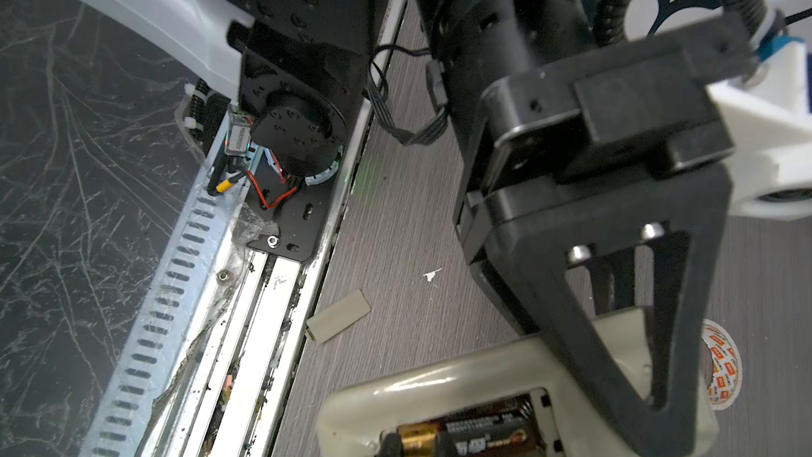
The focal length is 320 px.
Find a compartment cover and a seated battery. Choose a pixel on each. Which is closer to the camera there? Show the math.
Compartment cover: pixel (338, 314), depth: about 29.8 cm
Seated battery: pixel (492, 438), depth: about 10.7 cm
Depths: 10.7 < 29.8
Answer: seated battery
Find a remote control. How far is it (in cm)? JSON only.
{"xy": [453, 377], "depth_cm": 10.6}
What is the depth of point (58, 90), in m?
0.277
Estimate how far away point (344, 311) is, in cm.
30.0
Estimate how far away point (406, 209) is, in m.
0.333
